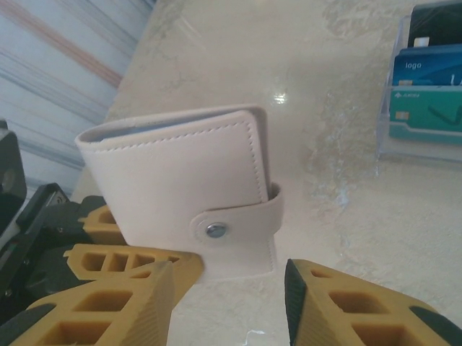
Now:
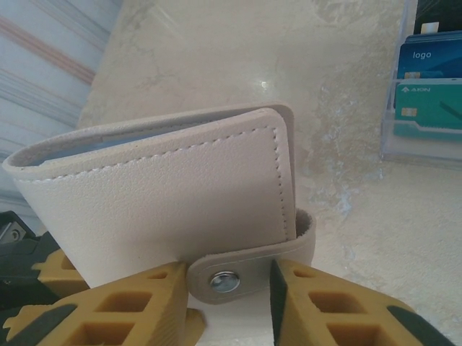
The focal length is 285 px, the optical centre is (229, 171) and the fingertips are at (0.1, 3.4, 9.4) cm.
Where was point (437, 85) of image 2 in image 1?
[425, 91]
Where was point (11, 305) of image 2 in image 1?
[66, 244]
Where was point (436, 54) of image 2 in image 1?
[426, 65]
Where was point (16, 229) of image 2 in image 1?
[59, 196]
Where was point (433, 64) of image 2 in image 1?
[423, 73]
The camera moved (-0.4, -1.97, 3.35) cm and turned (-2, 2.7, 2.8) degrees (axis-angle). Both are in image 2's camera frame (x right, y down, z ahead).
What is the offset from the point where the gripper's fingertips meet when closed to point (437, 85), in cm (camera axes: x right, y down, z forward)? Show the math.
In image 1: (425, 91)
Lens distortion: small
With the camera's turn undone = (425, 91) rotated by (2, -2.7, -2.8) degrees = (404, 74)
Parallax in x = 404 - 437 = -33 px
Pixels from centre = 404 - 229 = 175 px
Depth = (focal length * move right - pixels from centre * move ahead) / parallax = (285 * (-0.4) - 175 * 3.35) / (-33) = (-114 - 586.25) / (-33) = -700.25 / (-33) = 21.2 cm
Right of the camera ≈ 15.7 cm
Down from the camera ≈ -6.5 cm
Offset = (right, down, depth) - fingertips = (15.7, -6.5, 21.2) - (0.1, 3.4, 9.4) = (15.6, -9.9, 11.8) cm
Would the fingertips close on that exact spot? no
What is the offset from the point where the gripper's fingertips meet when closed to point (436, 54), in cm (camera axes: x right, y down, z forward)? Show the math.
In image 1: (426, 65)
Lens distortion: small
With the camera's turn undone = (426, 65) rotated by (2, -2.7, -2.8) degrees = (404, 48)
Parallax in x = 404 - 436 = -32 px
Pixels from centre = 404 - 229 = 175 px
Depth = (focal length * move right - pixels from centre * move ahead) / parallax = (285 * (-0.4) - 175 * 3.35) / (-32) = (-114 - 586.25) / (-32) = -700.25 / (-32) = 21.9 cm
Right of the camera ≈ 16.1 cm
Down from the camera ≈ -9.1 cm
Offset = (right, down, depth) - fingertips = (16.1, -9.1, 21.9) - (0.1, 3.4, 9.4) = (16.0, -12.5, 12.5) cm
Would the fingertips close on that exact spot? no
